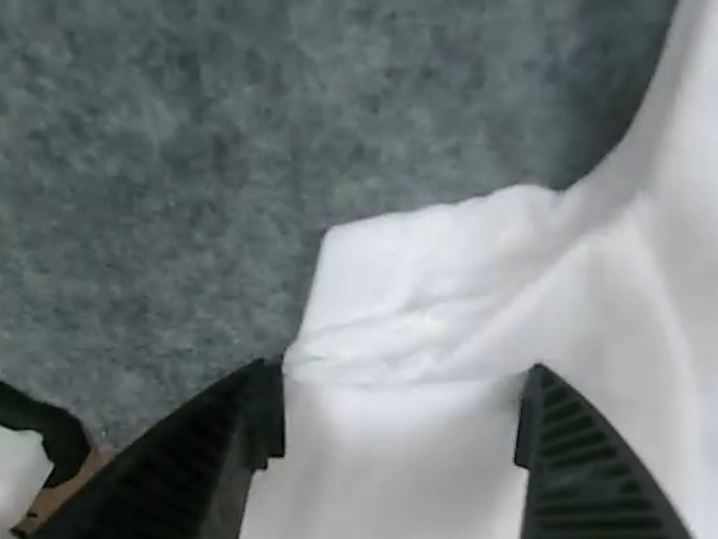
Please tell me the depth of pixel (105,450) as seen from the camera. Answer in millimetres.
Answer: ~134 mm
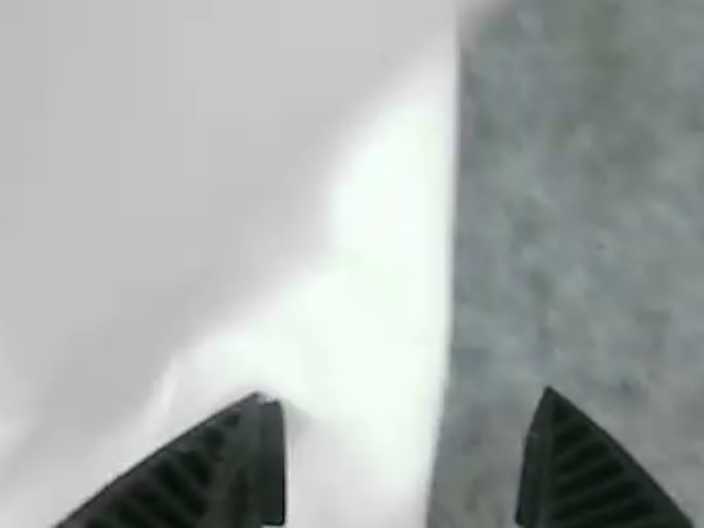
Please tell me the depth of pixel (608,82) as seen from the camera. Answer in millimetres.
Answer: ~116 mm
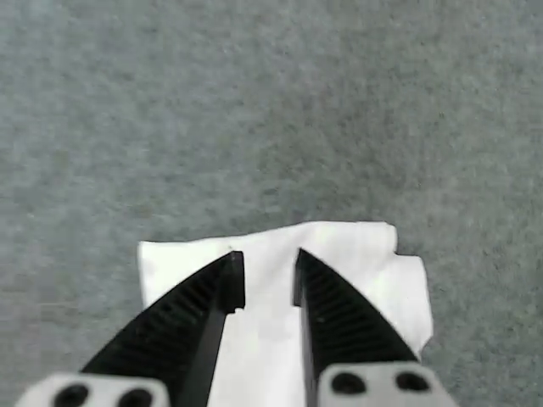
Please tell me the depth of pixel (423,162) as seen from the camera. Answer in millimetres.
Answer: ~290 mm
